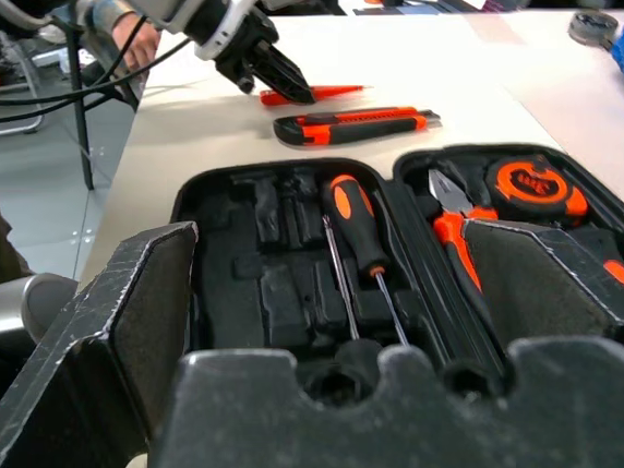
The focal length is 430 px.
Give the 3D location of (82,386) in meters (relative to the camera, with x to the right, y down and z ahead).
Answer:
(-0.031, 0.021, 0.057)

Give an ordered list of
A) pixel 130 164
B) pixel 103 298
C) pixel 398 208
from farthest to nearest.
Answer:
pixel 130 164 > pixel 398 208 > pixel 103 298

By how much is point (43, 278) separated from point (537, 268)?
1.452 feet

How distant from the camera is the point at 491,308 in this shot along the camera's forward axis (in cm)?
9.4

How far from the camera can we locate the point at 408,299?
0.766 ft

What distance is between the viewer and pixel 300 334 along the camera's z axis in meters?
0.221

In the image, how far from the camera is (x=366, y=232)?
26.6 centimetres

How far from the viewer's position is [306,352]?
220mm

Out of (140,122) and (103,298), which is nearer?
(103,298)

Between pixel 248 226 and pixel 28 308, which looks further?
pixel 28 308

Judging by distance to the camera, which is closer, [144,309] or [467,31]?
[144,309]

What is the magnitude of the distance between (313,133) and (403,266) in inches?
6.30

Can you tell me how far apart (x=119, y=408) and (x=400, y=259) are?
0.683 ft

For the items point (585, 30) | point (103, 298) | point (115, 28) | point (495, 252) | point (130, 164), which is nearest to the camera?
point (103, 298)

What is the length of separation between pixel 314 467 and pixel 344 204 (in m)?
0.247

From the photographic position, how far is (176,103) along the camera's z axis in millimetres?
414

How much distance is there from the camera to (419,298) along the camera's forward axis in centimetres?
23.4

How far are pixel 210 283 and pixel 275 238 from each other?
48 millimetres

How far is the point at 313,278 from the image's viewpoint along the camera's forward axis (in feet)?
0.822

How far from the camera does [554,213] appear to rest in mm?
282

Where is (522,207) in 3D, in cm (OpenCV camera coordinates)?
(13.7, -1.7, 28.2)

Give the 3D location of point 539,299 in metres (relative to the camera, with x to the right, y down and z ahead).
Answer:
(0.039, 0.011, 0.074)
